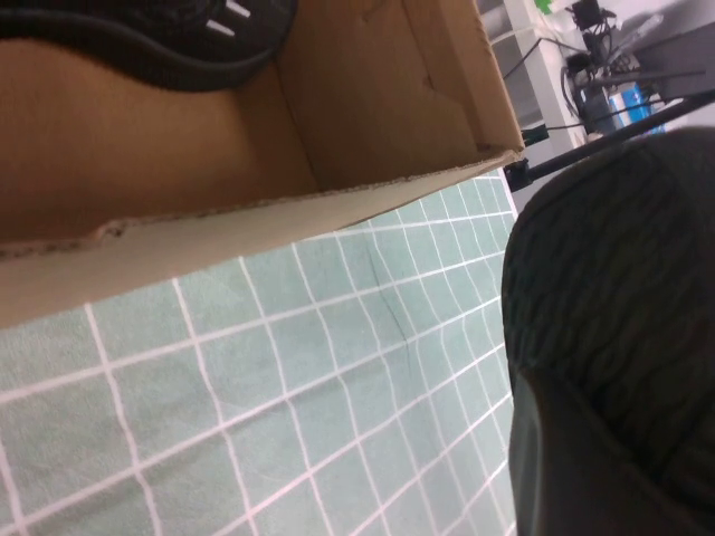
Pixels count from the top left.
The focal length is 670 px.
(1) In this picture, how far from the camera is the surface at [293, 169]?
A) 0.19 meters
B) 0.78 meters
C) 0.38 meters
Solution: C)
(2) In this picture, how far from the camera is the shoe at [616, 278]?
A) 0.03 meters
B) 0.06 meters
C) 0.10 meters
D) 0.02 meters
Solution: C)
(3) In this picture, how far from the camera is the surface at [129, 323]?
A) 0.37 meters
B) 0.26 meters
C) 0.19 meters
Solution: B)
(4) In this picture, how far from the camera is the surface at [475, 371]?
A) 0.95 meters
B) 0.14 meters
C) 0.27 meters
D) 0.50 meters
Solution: D)
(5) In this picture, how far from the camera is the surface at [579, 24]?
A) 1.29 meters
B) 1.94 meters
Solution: A)
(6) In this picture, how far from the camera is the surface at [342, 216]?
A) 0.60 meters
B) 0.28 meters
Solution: B)
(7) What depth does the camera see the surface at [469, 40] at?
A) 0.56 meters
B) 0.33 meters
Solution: B)
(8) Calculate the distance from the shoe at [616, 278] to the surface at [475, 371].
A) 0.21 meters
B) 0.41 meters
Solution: B)
